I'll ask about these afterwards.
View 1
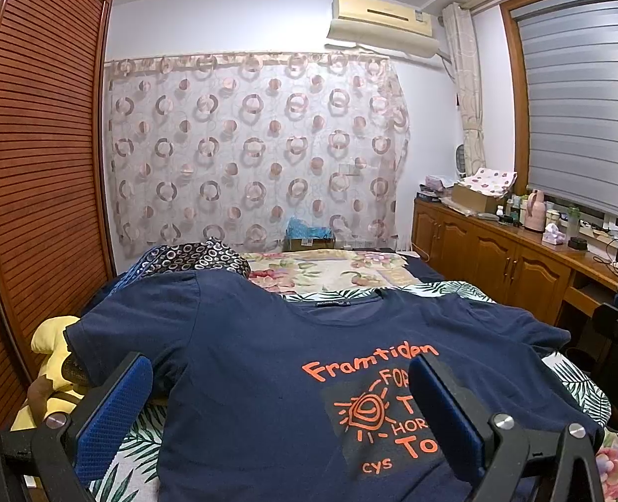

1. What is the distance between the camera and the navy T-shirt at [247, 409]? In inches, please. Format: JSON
{"result_in": 10.1}
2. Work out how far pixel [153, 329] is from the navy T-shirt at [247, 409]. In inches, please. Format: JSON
{"result_in": 5.0}
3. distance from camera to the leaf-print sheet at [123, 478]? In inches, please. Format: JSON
{"result_in": 6.9}
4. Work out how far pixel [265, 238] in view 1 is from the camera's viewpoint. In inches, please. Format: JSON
{"result_in": 86.8}
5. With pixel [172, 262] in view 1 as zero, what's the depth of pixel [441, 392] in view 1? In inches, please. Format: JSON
{"result_in": -14.1}
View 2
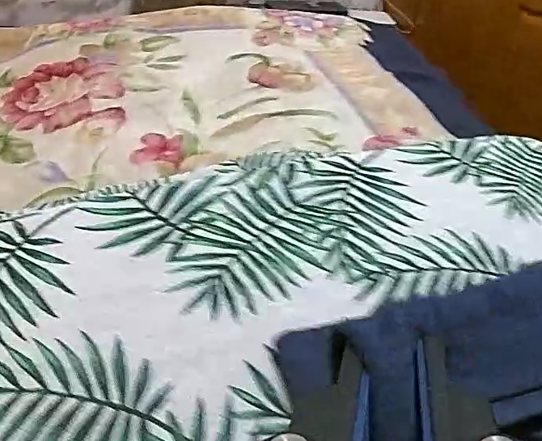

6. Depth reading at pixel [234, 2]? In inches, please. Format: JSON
{"result_in": 68.4}
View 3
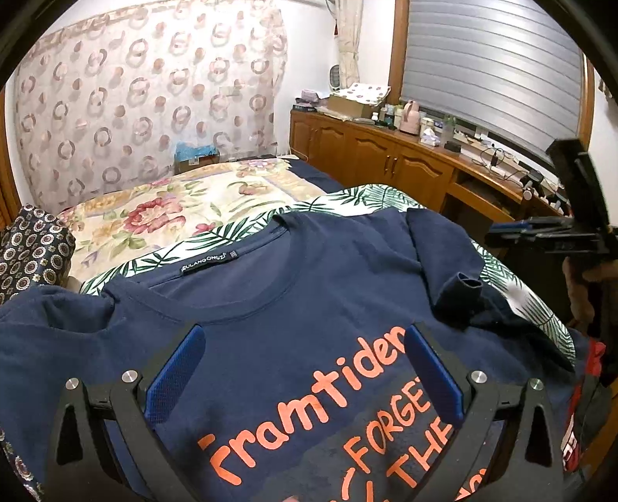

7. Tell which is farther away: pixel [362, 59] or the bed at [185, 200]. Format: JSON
{"result": "pixel [362, 59]"}
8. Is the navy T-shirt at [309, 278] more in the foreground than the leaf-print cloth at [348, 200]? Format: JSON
{"result": true}
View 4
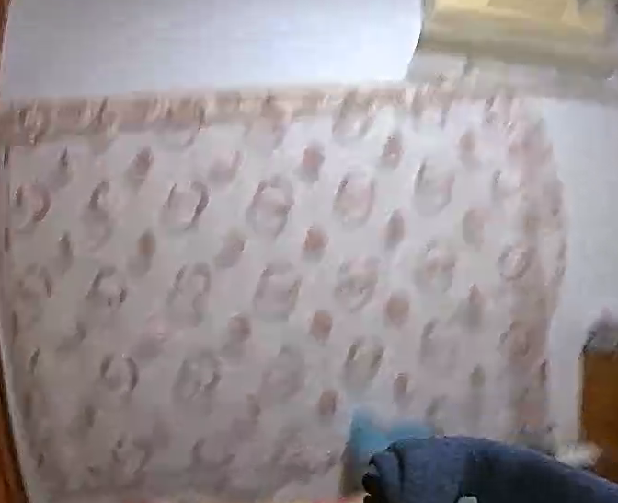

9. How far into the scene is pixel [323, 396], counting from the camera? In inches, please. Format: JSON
{"result_in": 81.8}
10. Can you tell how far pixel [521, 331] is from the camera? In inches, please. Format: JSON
{"result_in": 83.6}
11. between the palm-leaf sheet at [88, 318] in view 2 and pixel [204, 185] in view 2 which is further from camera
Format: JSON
{"result": "pixel [204, 185] in view 2"}
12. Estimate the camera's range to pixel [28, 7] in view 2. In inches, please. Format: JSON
{"result_in": 61.4}
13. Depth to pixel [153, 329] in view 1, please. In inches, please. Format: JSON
{"result_in": 10.9}
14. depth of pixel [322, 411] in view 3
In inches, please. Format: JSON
{"result_in": 5.1}
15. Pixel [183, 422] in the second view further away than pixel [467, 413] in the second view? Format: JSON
{"result": true}
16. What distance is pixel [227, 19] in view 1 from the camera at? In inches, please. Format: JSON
{"result_in": 66.7}
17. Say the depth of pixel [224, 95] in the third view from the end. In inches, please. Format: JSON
{"result_in": 35.5}
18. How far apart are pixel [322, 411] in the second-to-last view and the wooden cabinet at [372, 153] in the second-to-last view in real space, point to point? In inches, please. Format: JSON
{"result_in": 58.8}
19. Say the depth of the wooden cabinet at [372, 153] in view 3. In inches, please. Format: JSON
{"result_in": 54.5}
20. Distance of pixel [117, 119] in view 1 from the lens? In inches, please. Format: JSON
{"result_in": 68.0}
